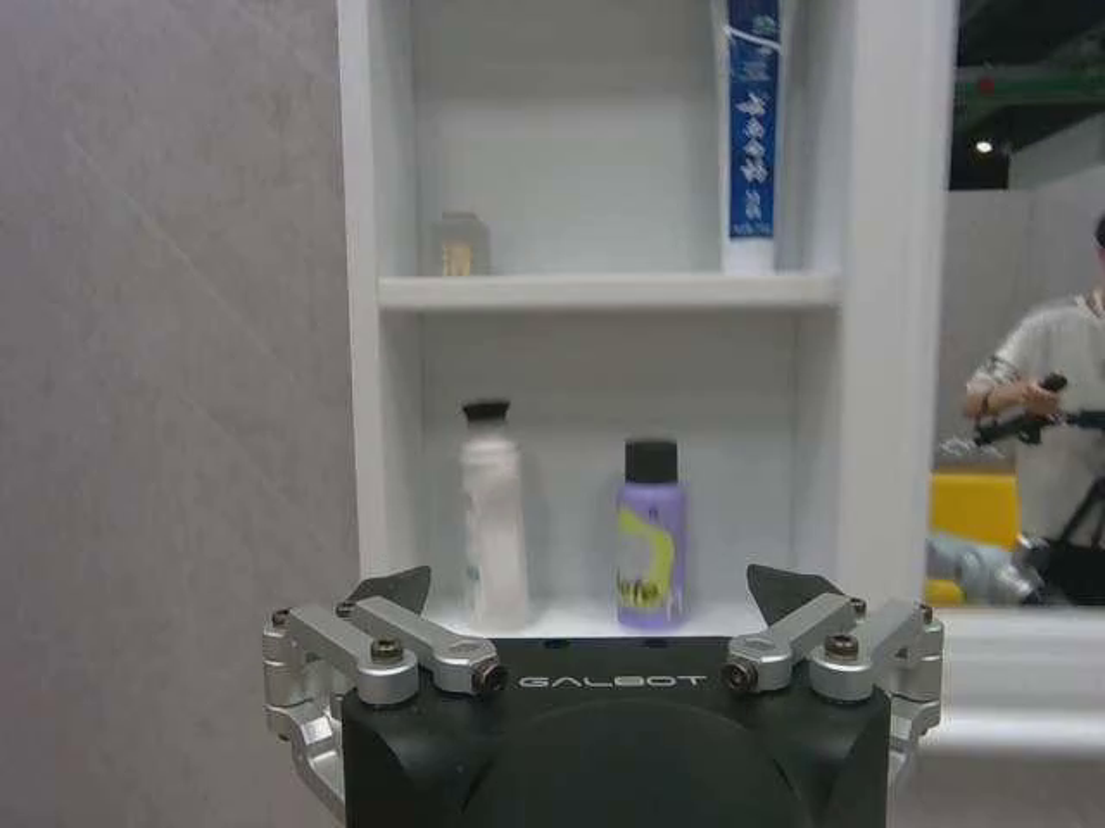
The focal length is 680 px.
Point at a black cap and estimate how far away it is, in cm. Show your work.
Pixel: (650, 457)
Edge pixels: (625, 462), (677, 462)
Apparent size = 677 - 625 = 52 px
Actual size ≈ 3.2 cm
Depth = focal length · actual size / apparent size = 680 · 3.2 / 52 = 41.8 cm
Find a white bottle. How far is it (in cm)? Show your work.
Pixel: (496, 585)
Edge pixels: (467, 516), (522, 513)
Apparent size = √((522 - 467)² + (516 - 513)²) = 55 px
Actual size ≈ 3.5 cm
Depth = focal length · actual size / apparent size = 680 · 3.5 / 55 = 43.3 cm
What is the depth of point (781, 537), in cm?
49.0
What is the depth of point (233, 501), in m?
0.522
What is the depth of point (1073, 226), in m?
0.375
